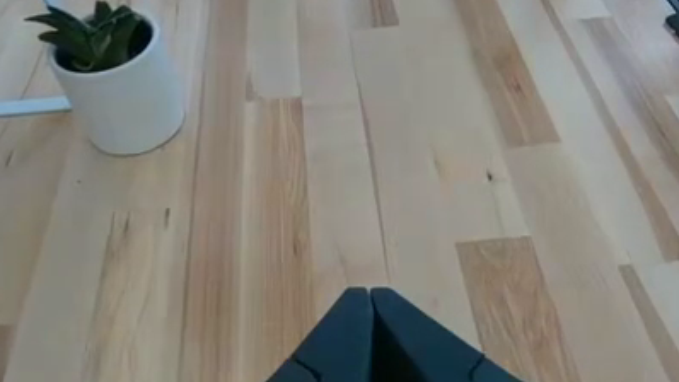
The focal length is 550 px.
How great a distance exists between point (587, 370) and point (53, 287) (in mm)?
319

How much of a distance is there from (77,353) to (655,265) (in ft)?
1.138

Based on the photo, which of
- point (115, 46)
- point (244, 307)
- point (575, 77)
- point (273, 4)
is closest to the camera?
point (244, 307)

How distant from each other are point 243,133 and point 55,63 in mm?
135

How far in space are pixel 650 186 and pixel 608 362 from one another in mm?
137

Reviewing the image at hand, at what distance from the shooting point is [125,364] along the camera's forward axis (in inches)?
11.99

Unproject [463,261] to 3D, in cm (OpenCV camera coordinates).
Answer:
(7.6, 4.4, 34.2)

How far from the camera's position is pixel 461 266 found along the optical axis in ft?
1.115

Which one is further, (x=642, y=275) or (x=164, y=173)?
(x=164, y=173)

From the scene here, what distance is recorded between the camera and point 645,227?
353 millimetres

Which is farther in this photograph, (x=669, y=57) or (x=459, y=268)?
(x=669, y=57)

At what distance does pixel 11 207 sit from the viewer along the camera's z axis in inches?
15.10

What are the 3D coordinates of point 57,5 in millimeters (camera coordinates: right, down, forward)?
(-199, -130, 388)

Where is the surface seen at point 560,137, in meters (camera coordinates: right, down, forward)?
(0.159, -0.038, 0.407)

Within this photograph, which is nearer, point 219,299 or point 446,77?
point 219,299

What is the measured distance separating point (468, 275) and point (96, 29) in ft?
0.948

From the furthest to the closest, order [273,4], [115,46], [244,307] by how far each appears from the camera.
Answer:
[273,4], [115,46], [244,307]

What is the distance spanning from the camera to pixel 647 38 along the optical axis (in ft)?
1.565

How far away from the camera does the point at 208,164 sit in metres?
0.402

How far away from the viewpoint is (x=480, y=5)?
0.519 m

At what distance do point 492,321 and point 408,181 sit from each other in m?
0.114

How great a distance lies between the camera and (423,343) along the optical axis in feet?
0.260

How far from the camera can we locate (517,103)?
0.431 m
